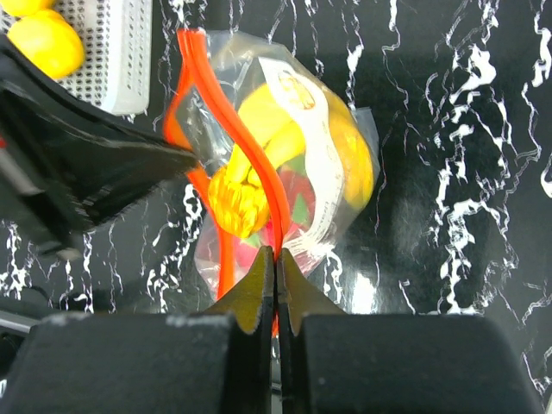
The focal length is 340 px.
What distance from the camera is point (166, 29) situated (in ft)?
1.377

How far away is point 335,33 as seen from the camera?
368 millimetres

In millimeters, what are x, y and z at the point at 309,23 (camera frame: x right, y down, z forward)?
(33, -209, 374)

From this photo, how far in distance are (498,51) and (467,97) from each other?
0.166ft

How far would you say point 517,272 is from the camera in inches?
13.15

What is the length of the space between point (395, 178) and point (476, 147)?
0.084 metres

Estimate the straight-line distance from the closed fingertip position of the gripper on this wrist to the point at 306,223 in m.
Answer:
0.040

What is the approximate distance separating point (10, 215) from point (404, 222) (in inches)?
12.99

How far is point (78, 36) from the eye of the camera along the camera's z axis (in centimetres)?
42.0

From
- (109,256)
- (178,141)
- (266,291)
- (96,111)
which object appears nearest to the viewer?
(266,291)

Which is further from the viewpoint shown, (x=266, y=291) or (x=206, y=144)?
(x=206, y=144)

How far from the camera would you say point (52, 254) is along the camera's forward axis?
0.182m

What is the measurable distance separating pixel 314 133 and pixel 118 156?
0.369 ft

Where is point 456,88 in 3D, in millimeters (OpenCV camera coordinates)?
(180, -124, 339)

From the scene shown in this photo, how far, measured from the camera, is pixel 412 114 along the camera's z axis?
0.352 metres

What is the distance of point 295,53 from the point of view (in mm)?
379

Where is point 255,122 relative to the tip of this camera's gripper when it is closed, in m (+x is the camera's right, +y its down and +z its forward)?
(-0.012, -0.070, 0.047)

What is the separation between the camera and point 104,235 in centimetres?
46.2

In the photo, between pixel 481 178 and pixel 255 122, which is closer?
pixel 255 122

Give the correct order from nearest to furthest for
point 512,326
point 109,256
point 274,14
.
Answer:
point 512,326, point 274,14, point 109,256

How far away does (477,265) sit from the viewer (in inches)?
13.52

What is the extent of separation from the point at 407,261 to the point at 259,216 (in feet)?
0.687

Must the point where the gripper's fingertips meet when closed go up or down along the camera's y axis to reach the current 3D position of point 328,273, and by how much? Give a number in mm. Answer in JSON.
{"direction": "down", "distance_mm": 52}

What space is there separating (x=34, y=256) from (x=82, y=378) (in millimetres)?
583

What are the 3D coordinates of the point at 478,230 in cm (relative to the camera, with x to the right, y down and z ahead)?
(20.3, 2.0, 34.1)

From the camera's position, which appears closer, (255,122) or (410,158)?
(255,122)

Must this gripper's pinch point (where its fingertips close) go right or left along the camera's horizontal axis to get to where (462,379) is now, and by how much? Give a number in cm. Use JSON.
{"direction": "right", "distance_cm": 1.8}
